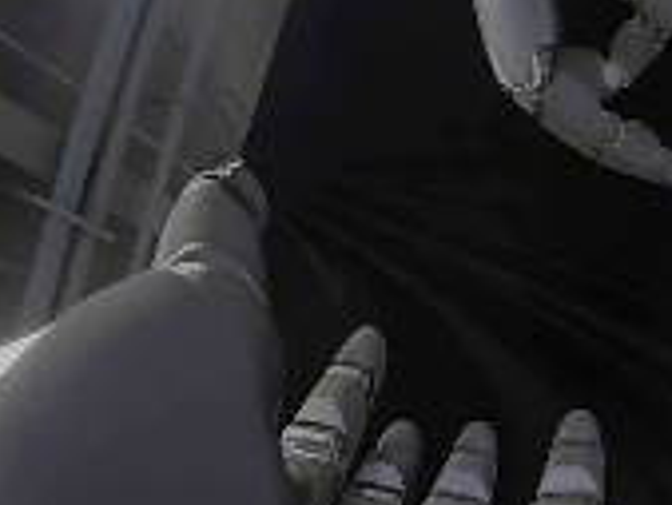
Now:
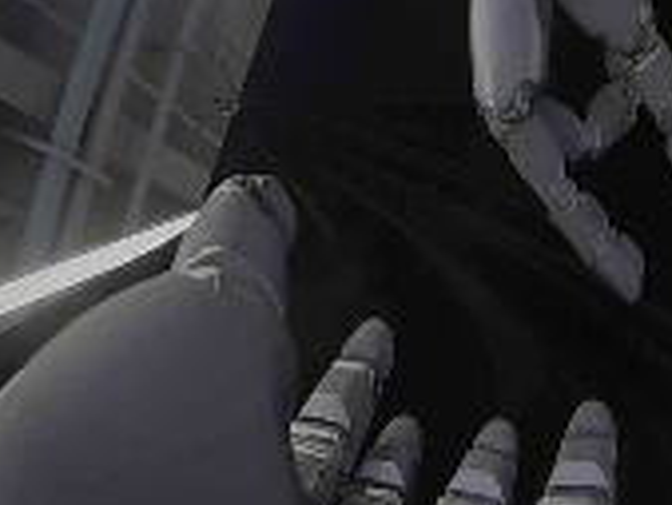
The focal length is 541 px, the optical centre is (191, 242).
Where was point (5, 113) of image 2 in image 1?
[6, 169]
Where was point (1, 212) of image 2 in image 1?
[2, 269]
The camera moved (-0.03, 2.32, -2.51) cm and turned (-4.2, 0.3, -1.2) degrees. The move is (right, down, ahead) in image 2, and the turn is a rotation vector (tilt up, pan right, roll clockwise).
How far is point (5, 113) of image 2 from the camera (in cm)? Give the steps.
In image 1: (6, 169)
Lens distortion: too large to triangulate
Estimated depth ≈ 258.2 cm
